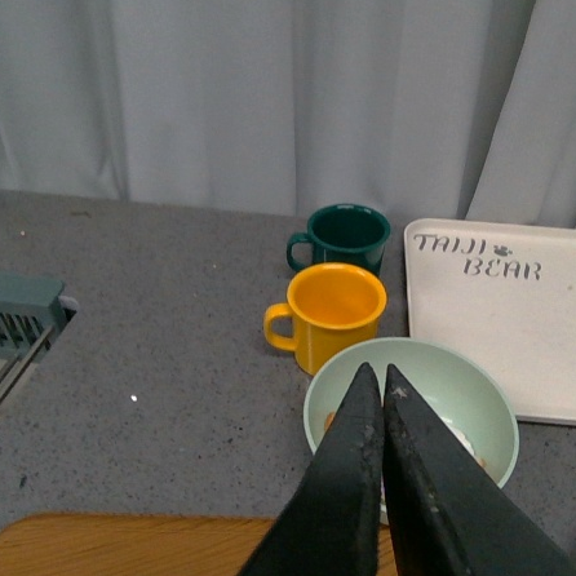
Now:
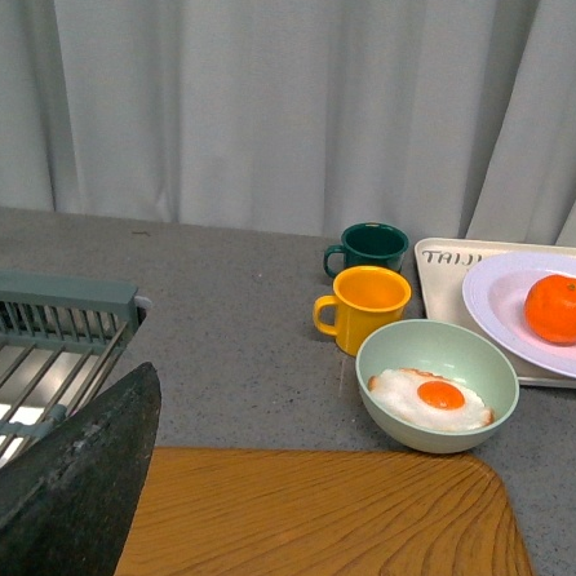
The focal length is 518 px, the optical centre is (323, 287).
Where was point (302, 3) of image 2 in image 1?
out of view
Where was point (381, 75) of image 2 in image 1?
[359, 17]
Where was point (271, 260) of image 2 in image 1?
[232, 246]
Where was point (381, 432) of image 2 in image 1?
hidden
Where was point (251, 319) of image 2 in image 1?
[195, 326]
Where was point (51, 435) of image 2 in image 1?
on the gripper
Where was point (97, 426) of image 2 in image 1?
on the gripper
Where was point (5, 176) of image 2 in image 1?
out of view
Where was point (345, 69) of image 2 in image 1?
[314, 9]
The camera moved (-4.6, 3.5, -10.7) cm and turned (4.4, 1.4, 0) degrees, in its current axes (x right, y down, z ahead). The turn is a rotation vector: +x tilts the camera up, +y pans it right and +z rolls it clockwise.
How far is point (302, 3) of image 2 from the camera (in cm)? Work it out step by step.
Match in image 1: out of view, so can't triangulate
Estimated depth ~ 55.7 cm
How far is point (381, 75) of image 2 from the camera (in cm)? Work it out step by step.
Match in image 1: (359, 17)
Lens distortion: small
Without the rotation = (359, 17) rotated by (-4.4, -1.4, 0) degrees = (345, 66)
Disparity in x = 345 - 381 = -36 px
Pixels from centre = 345 - 323 = 22 px
Depth = (focal length * move right - pixels from centre * move ahead) / disparity = (518 * (-4.6) - 22 * (-10.7)) / (-36) = (-2382.8 - (-235.4)) / (-36) = -2147.4 / (-36) = 59.7 cm
